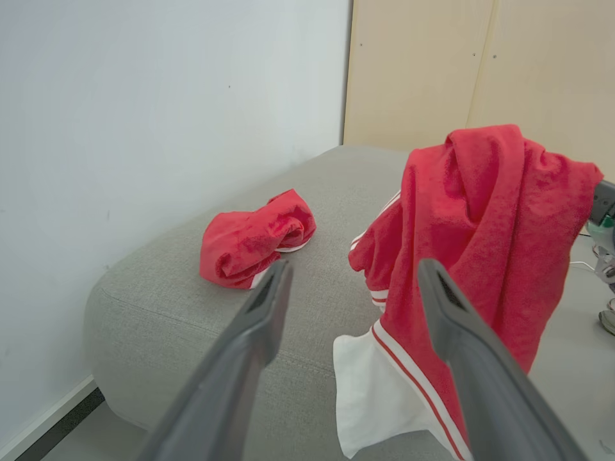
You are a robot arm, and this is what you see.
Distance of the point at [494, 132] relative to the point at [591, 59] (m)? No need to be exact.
1.32
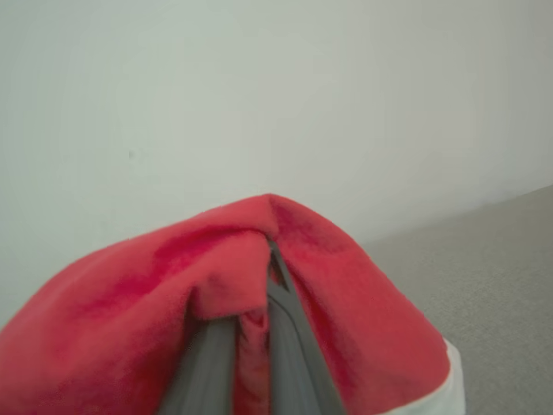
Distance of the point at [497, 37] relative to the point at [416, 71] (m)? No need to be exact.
0.22
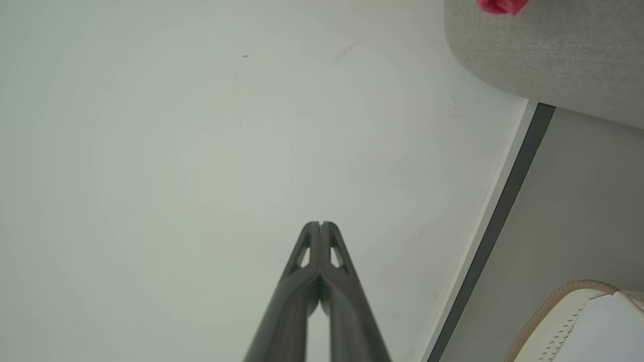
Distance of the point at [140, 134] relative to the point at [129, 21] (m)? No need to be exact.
0.18
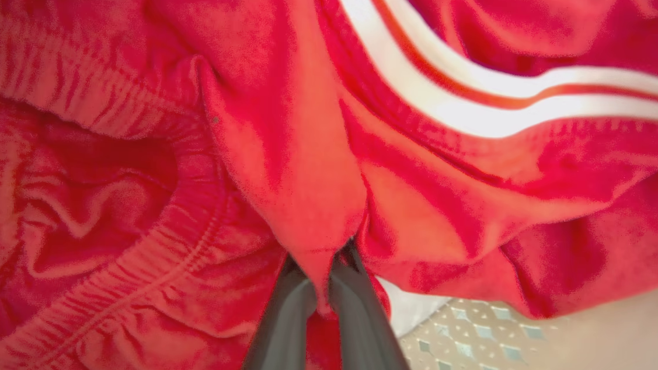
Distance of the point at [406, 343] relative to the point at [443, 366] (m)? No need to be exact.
0.02
